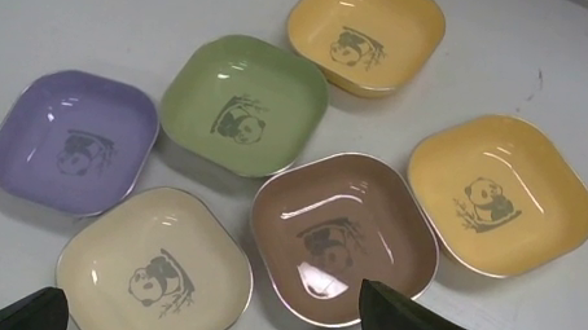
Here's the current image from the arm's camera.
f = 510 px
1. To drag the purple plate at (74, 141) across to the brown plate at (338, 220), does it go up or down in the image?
down
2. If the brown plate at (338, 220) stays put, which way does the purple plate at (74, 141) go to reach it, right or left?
right
